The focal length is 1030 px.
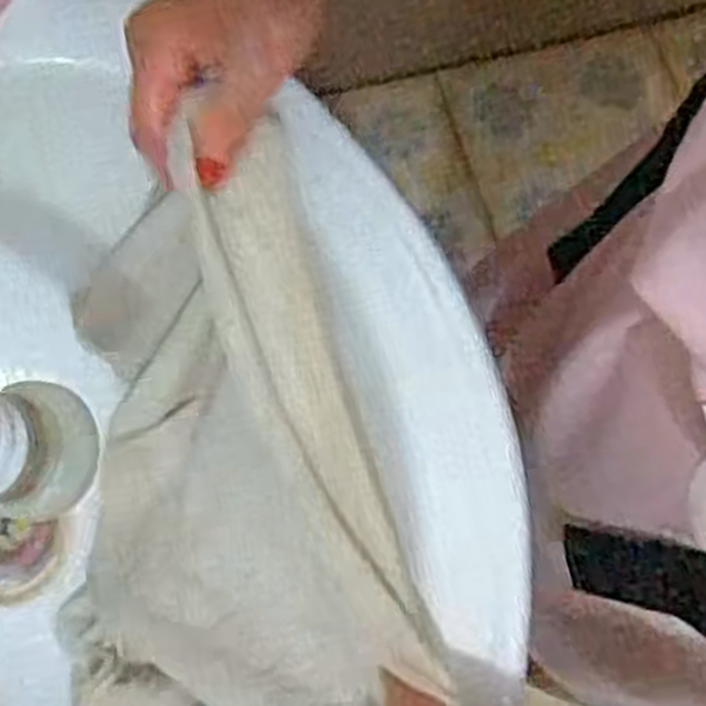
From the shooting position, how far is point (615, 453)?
0.47 metres

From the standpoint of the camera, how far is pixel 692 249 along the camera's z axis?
32.3 cm

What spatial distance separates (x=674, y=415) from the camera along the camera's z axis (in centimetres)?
41.1

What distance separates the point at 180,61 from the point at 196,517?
233 millimetres

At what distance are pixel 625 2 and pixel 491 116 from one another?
0.10 m

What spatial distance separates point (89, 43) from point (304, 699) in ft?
1.04

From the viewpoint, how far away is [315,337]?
411 millimetres

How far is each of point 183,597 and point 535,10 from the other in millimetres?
404

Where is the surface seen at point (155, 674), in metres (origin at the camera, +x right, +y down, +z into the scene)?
(-0.093, 0.147, 0.482)

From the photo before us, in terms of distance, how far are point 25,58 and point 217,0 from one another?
0.16 metres

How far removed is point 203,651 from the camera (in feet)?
1.57

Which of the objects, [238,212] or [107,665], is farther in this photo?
[107,665]

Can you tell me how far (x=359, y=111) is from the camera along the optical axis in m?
0.66

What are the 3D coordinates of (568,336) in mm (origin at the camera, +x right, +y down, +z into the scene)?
(101, -10, 526)

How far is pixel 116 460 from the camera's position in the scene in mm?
529

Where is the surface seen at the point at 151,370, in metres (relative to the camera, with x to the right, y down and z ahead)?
(-0.105, 0.009, 0.525)

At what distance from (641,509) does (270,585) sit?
161mm

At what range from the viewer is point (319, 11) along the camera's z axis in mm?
363

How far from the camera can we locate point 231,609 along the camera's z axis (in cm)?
47.9
